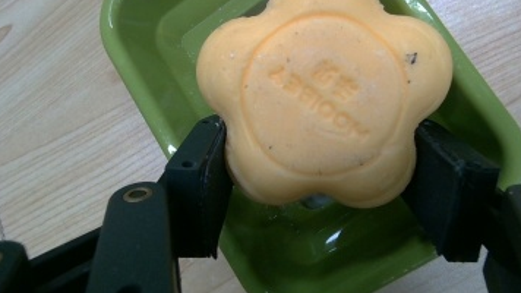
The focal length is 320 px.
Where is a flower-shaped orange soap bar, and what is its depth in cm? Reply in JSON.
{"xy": [324, 72], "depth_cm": 6.3}
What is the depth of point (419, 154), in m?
0.081
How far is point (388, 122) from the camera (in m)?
0.064
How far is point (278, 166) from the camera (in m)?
0.065
